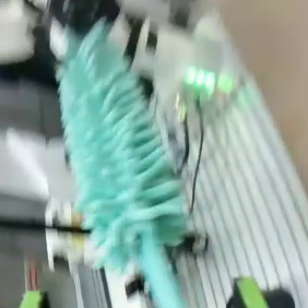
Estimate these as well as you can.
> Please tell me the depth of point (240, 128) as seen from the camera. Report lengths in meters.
0.804 m.
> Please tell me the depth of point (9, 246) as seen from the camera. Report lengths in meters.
2.678 m.
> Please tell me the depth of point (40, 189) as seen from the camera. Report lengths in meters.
0.865 m.
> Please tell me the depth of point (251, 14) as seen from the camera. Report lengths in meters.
0.628 m.
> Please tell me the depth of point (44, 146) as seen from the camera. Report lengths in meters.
1.050 m.
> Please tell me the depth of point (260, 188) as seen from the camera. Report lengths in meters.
0.736 m.
